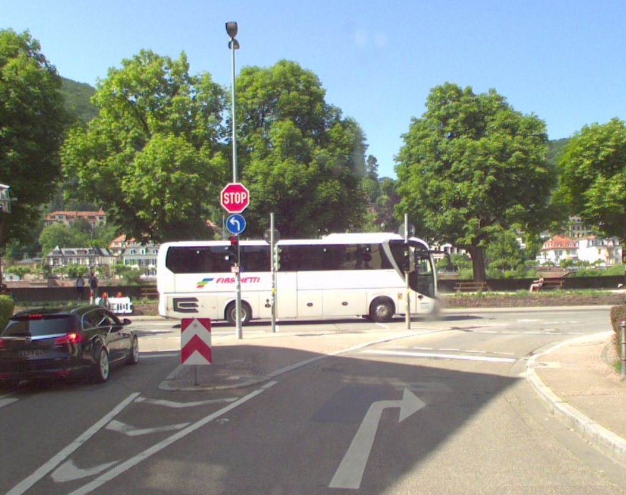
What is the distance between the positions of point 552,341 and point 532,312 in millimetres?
13042

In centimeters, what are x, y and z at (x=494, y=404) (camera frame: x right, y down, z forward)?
(252, 214, 777)

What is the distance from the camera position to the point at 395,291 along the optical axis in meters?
24.5

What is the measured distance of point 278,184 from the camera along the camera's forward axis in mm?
35100

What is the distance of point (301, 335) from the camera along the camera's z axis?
18.3 metres

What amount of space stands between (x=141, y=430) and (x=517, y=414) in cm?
462

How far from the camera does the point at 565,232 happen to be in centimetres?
3970

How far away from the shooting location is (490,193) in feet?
134

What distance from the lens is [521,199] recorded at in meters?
42.1

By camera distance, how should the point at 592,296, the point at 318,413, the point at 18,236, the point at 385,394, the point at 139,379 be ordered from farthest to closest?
the point at 18,236, the point at 592,296, the point at 139,379, the point at 385,394, the point at 318,413

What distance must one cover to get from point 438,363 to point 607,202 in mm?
32591

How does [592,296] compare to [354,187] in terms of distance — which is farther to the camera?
[354,187]

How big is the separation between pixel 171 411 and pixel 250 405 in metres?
1.08

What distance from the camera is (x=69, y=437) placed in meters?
6.35

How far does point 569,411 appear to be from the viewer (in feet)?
22.1

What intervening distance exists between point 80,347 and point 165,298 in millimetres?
13829

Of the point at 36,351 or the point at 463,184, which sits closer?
the point at 36,351

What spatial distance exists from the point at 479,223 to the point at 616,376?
97.3ft

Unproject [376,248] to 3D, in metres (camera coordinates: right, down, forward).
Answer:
(2.72, 0.09, 24.60)

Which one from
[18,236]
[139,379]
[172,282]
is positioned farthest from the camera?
[18,236]

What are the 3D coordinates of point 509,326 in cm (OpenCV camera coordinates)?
(759, 301, 2196)

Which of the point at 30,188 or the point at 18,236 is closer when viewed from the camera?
the point at 30,188

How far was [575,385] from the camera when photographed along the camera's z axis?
8406 millimetres
